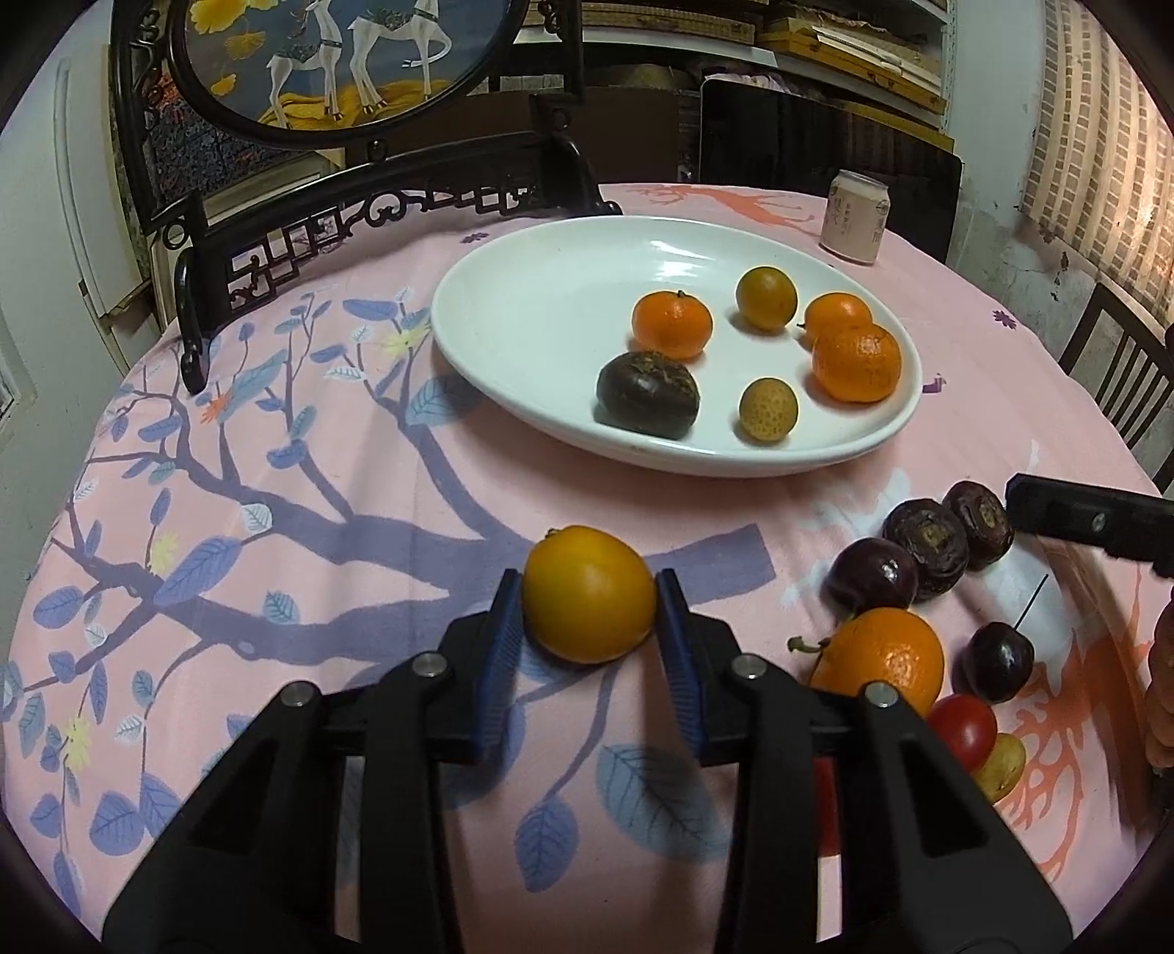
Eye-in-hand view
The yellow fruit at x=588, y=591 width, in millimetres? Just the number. 35
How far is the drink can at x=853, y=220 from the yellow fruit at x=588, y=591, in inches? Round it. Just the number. 17
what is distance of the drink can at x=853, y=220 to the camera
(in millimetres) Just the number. 336
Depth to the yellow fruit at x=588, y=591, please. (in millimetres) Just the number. 107
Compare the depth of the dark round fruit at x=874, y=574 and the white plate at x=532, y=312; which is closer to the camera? dark round fruit
